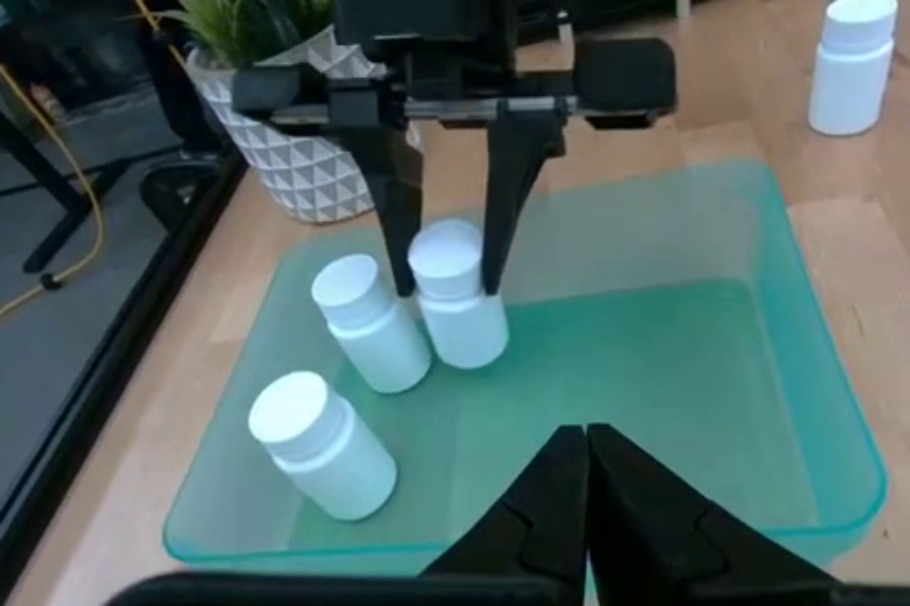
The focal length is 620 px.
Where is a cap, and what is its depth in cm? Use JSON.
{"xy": [447, 247], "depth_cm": 27.3}
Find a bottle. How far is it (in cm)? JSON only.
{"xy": [307, 427], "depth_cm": 24.3}
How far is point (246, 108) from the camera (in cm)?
25.8
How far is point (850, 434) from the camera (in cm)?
19.8
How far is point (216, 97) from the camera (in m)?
0.399
